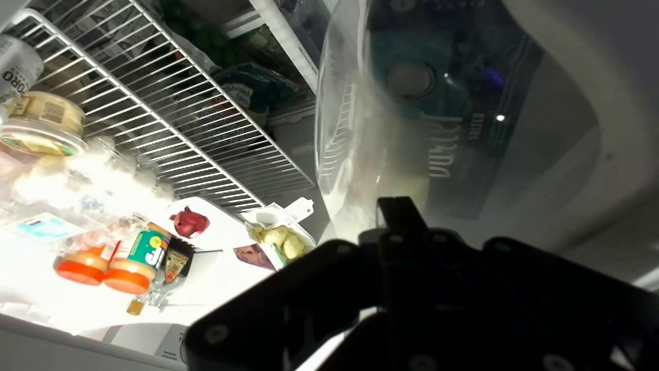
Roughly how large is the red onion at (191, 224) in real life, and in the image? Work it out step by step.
Real size ≈ 6.4 cm
Opposite edges: (183, 210), (197, 234)
Size in pixels = √((197 - 183)² + (234 - 210)²) = 28 px
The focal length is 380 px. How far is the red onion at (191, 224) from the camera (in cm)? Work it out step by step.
Depth = focal length × real size / size in pixels = 380 × 6.4 / 28 = 86.9 cm
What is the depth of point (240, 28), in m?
0.967
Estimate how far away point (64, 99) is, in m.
0.550
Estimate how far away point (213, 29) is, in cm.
94.6
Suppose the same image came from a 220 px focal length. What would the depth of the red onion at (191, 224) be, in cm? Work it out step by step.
Depth = focal length × real size / size in pixels = 220 × 6.4 / 28 = 50.3 cm
